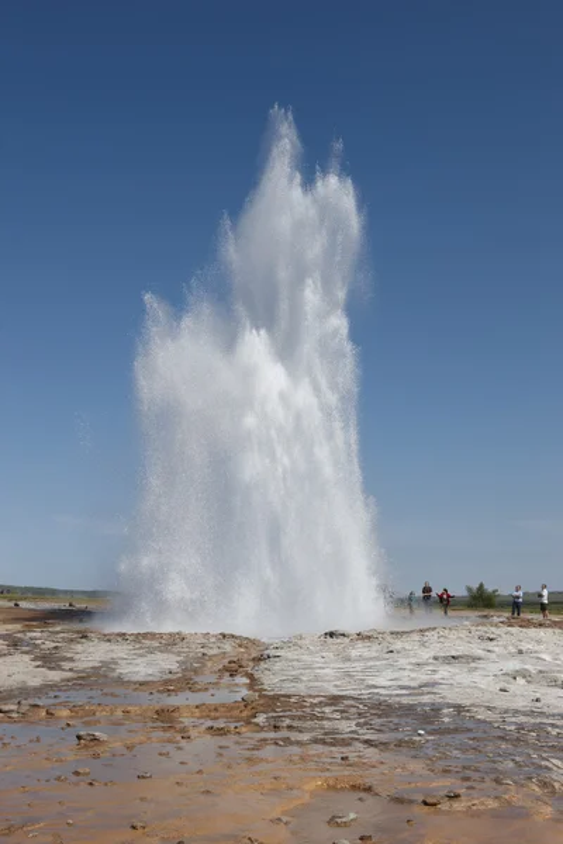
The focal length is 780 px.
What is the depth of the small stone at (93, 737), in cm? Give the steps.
Opposite edges: (75, 738), (107, 737)
Physical span ≈ 36.4 cm
Span in the image = √((107 - 75)² + (738 - 737)²) = 32 px
Depth = focal length × physical span / span in the image = 780 × 36.4 / 32 = 887.2 cm
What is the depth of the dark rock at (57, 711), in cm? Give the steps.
Opposite edges: (46, 712), (71, 712)
Physical span ≈ 34.6 cm
Span in the image = 71 - 46 = 25 px
Depth = focal length × physical span / span in the image = 780 × 34.6 / 25 = 1079.5 cm
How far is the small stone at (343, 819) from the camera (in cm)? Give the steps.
Opposite edges: (326, 822), (357, 818)
Physical span ≈ 23.5 cm
Span in the image = √((357 - 326)² + (822 - 818)²) = 31 px
Depth = focal length × physical span / span in the image = 780 × 23.5 / 31 = 591.3 cm
